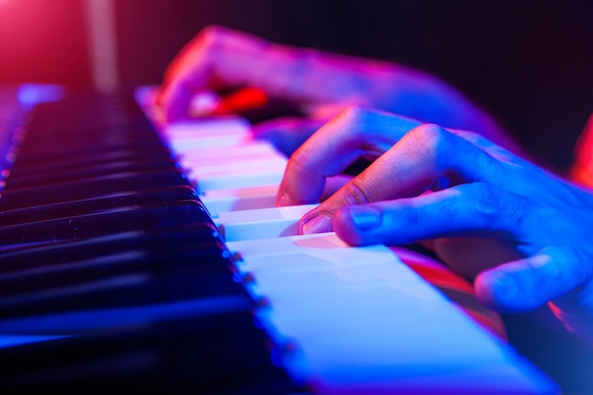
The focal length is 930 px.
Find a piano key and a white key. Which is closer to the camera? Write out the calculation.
Piano key: at (88, 172), depth ≈ 44.6 cm
White key: at (230, 152), depth ≈ 51.3 cm
Comparison: 44.6 < 51.3
Closer to the camera: piano key
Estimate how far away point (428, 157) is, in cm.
37.9
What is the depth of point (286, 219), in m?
0.385
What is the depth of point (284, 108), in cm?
67.4
